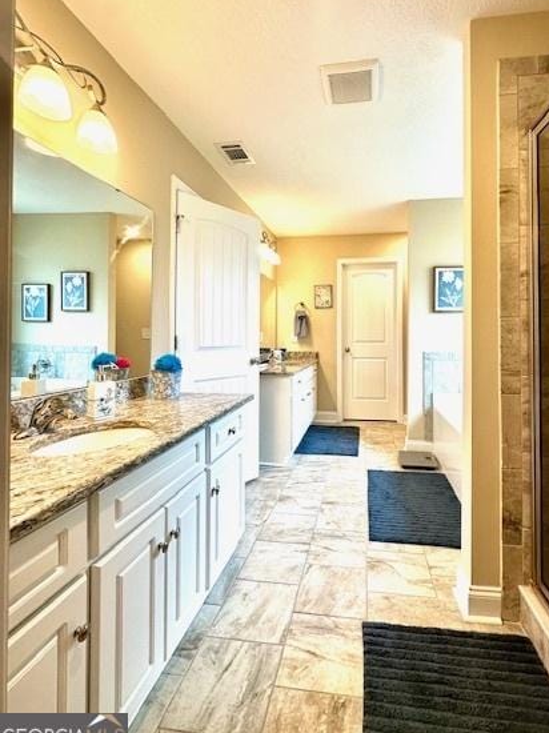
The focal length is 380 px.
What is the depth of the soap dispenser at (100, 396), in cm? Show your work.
Endpoints: (101, 366), (101, 419)
Physical size ≈ 22.4 cm
Size in pixels = 419 - 366 = 53 px
Depth = focal length × physical size / size in pixels = 380 × 22.4 / 53 = 160.6 cm
